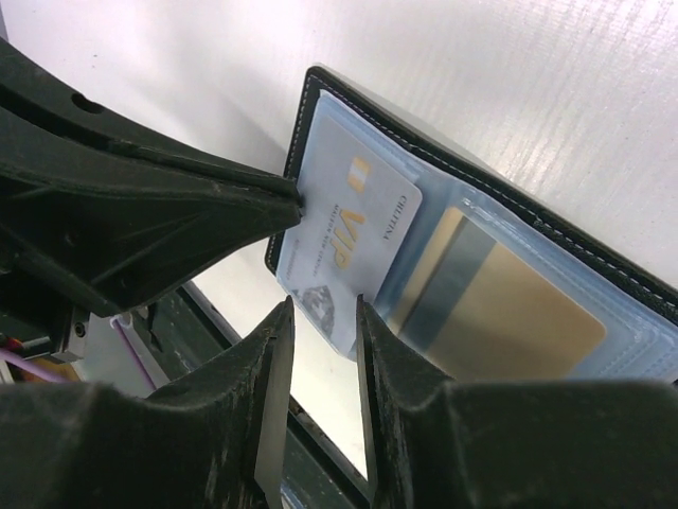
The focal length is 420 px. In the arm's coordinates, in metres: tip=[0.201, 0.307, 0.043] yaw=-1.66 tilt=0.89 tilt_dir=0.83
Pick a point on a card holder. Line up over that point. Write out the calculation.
Card holder: pixel (502, 292)
Spot straight below the gripper: (360, 294)
Offset right in the image ≈ 0.054 m
Offset up in the image ≈ 0.019 m
Image right, in the arm's axes = (cos(yaw), sin(yaw)) = (cos(-1.66), sin(-1.66)) = (-0.089, -0.996)
Image up, in the arm's axes = (-sin(yaw), cos(yaw)) = (0.996, -0.089)
Move = offset right × image right + offset up × image up = 0.054 × (-0.089, -0.996) + 0.019 × (0.996, -0.089) = (0.014, -0.055) m
Goal = tip + move = (0.201, 0.307) + (0.014, -0.055) = (0.215, 0.252) m
Length of the move = √(0.014² + (-0.055)²) = 0.057 m
Already lined up (within 0.02 m)? 0.057 ≥ 0.02, so no
